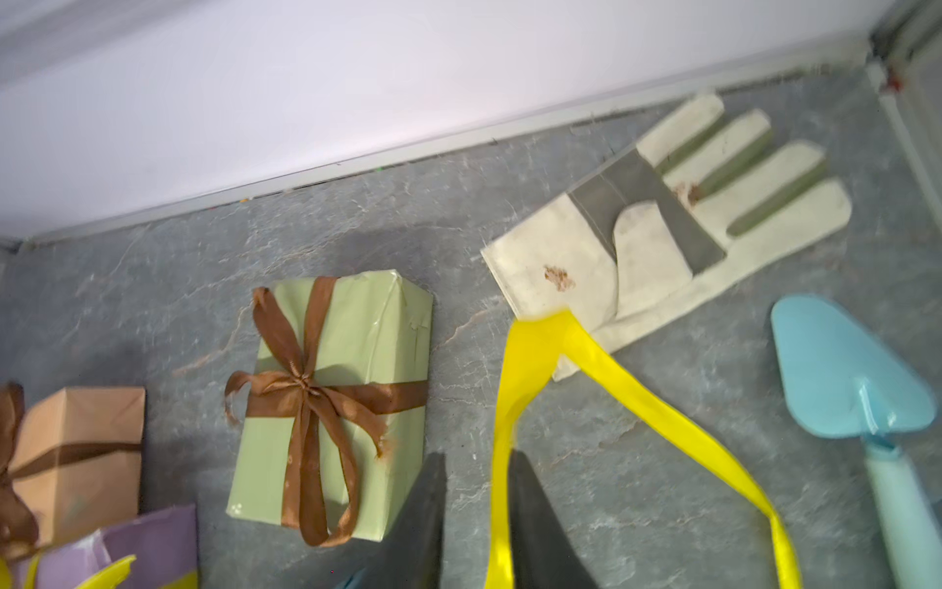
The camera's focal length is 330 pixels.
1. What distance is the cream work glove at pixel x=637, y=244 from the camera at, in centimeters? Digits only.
27.3
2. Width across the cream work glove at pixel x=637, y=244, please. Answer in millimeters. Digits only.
139
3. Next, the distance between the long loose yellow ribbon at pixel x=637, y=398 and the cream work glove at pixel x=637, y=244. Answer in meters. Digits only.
0.114
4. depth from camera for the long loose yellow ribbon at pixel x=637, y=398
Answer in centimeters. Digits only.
25.1
